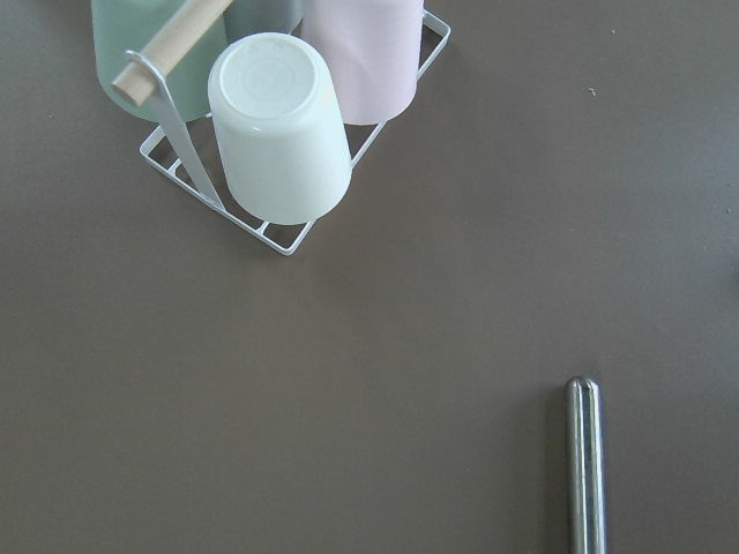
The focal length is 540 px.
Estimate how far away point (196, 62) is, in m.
0.288
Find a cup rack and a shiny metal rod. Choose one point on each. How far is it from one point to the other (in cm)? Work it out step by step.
Cup rack: pixel (173, 129), depth ≈ 27.8 cm
Shiny metal rod: pixel (583, 391), depth ≈ 38.0 cm
Difference in the image plane ≈ 29.7 cm
Depth difference = 38.0 - 27.8 = 10.2 cm
Total distance = √(difference in the image plane² + depth difference²) = √(29.7² + 10.2²) = 31.4 cm
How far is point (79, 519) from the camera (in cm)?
34.7
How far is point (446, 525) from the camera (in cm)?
36.8
